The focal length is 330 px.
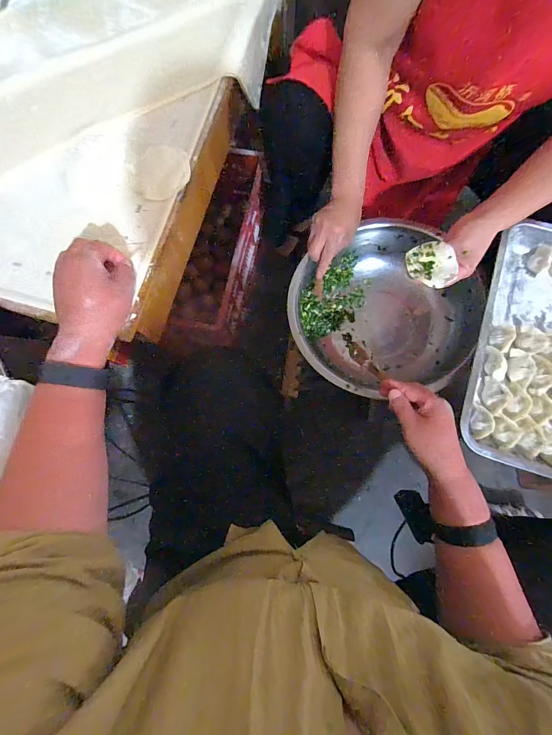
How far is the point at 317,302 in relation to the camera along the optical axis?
63.3 centimetres

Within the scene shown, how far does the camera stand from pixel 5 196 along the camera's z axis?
0.471 m

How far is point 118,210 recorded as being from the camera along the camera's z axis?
0.465 meters

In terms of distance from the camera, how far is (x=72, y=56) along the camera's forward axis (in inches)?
20.34

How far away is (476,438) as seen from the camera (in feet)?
1.672

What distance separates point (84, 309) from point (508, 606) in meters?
0.544

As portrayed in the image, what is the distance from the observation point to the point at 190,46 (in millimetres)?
518

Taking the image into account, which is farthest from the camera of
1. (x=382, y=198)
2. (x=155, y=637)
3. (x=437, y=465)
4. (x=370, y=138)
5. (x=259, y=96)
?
(x=382, y=198)

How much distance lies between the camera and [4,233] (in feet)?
1.512

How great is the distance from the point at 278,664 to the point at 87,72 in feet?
2.557

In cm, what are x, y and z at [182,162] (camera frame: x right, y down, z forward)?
(-13.4, -29.5, 47.1)

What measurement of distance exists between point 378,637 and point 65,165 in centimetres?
67.7

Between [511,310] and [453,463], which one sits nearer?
[453,463]

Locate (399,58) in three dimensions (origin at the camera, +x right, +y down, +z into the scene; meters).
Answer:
(0.202, -0.504, 0.535)

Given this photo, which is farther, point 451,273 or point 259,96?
point 259,96

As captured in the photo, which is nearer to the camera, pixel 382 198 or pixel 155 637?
pixel 155 637

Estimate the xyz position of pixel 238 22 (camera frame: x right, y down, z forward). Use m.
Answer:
(-0.059, -0.546, 0.518)

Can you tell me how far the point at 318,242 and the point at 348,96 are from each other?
0.707 feet

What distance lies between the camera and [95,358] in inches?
13.44

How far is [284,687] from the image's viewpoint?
0.694ft

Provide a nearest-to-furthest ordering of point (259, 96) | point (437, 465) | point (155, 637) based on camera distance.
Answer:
point (155, 637), point (437, 465), point (259, 96)

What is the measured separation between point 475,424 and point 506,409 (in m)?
0.049

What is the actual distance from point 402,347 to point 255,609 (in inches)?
21.07
